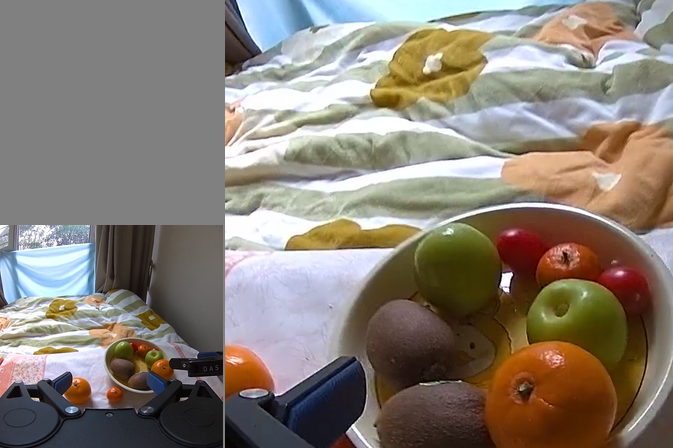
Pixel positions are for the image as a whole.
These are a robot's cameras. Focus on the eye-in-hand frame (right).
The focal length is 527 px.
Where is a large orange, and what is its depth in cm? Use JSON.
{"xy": [551, 405], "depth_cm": 20.4}
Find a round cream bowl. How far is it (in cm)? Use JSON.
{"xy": [670, 298], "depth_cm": 27.7}
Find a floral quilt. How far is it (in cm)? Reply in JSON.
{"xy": [451, 122], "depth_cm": 86.0}
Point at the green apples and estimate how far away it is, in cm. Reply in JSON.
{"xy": [576, 321], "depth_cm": 25.3}
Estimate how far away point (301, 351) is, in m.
0.34
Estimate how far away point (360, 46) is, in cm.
110.6
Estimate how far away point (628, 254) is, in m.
0.31
